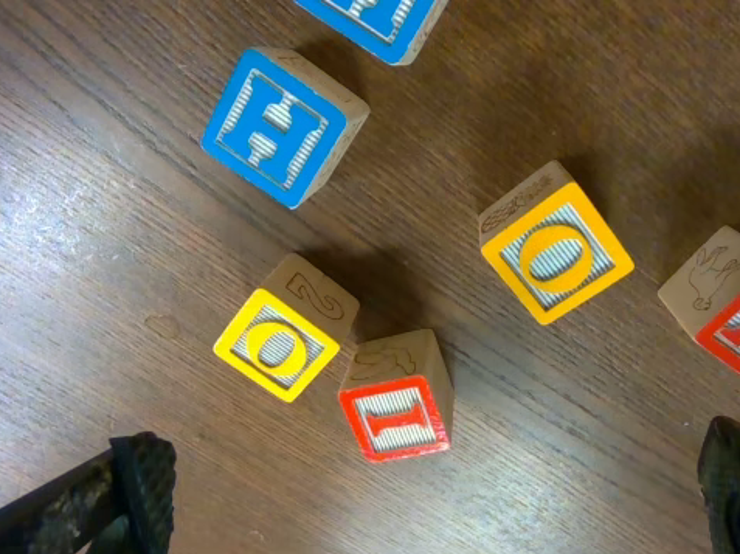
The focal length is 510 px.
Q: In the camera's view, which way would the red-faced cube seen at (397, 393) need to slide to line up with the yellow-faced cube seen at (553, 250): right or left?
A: right
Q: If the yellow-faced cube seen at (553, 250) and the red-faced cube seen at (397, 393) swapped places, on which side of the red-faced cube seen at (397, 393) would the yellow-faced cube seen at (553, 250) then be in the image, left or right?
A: left
